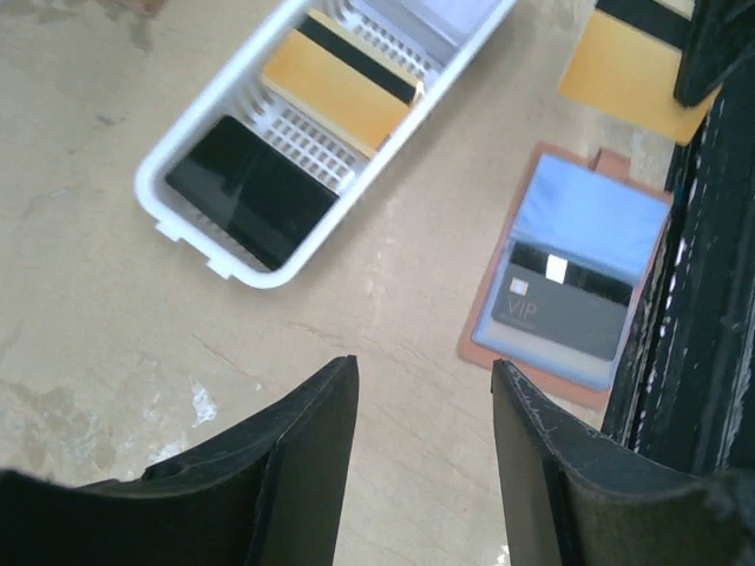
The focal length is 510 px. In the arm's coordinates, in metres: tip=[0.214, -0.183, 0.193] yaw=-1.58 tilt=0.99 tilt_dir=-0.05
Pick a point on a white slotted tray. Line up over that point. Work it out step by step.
White slotted tray: pixel (235, 94)
Spot straight below the gripper: (414, 366)
Error right in the image: about -0.110 m
Error up in the image: about 0.160 m
Image right, in the arm's axes = (cos(yaw), sin(yaw)) = (cos(-1.58), sin(-1.58)) = (-0.009, -1.000)
Image up, in the arm's axes = (-sin(yaw), cos(yaw)) = (1.000, -0.009)
Move = error right * image right + error up * image up = -0.110 * (-0.009, -1.000) + 0.160 * (1.000, -0.009) = (0.161, 0.109) m
Target = tip + move = (0.214, -0.183) + (0.161, 0.109) = (0.375, -0.074) m
Distance to move = sqrt(0.161^2 + 0.109^2) = 0.194 m
Lined up before moving (within 0.02 m)? 0.194 >= 0.02, so no
